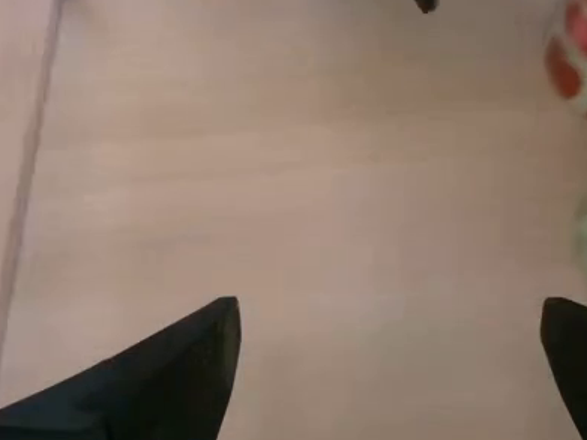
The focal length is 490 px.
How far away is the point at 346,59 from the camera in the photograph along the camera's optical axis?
0.554 ft

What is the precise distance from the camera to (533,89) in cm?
15.1

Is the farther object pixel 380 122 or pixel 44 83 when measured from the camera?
pixel 44 83

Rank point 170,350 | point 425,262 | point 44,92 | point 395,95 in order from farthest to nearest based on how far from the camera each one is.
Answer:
point 44,92 → point 395,95 → point 425,262 → point 170,350

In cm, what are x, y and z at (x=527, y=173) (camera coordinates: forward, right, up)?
(14.1, 7.2, 1.4)

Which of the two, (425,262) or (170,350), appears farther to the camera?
(425,262)

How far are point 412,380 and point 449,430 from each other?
0.051 ft

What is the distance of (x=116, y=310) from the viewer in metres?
0.150

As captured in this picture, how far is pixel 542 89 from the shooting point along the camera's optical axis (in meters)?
0.150

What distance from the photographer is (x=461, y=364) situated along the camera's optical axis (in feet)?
0.412

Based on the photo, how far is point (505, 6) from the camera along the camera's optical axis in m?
0.165

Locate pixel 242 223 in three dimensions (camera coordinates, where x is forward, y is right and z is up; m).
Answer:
(0.153, -0.015, -0.001)

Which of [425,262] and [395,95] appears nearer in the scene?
[425,262]

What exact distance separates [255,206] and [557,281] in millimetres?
92

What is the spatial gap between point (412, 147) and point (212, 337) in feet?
0.303

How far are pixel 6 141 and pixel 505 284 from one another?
22.6 centimetres

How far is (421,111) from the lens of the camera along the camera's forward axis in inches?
6.13

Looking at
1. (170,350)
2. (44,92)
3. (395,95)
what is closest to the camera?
(170,350)

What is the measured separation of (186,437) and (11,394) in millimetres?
91

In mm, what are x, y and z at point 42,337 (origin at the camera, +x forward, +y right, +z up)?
(151, -73, -35)

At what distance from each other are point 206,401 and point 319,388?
0.050 meters

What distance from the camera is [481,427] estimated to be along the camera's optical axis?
0.119m

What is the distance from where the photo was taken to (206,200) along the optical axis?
15.8 centimetres
